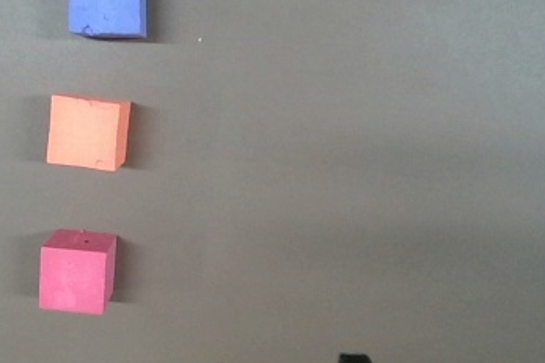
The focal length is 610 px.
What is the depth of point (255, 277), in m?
0.60
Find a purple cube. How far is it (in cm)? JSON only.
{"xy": [109, 2], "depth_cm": 51.4}
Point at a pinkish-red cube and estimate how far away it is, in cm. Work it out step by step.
Position in the image: (76, 274)
Edges: (75, 312), (79, 230)
Size in pixels = sqrt((79 - 75)^2 + (312 - 230)^2) = 82 px
True size ≈ 7.7 cm
Distance = focal length * true size / size in pixels = 610 * 7.7 / 82 = 57.3 cm
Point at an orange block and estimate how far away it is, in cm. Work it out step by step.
Position in the image: (85, 132)
Edges: (85, 167), (91, 100)
Size in pixels = sqrt((91 - 85)^2 + (167 - 100)^2) = 67 px
True size ≈ 5.9 cm
Distance = focal length * true size / size in pixels = 610 * 5.9 / 67 = 53.7 cm
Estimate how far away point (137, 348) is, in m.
0.62
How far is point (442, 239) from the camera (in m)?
0.59
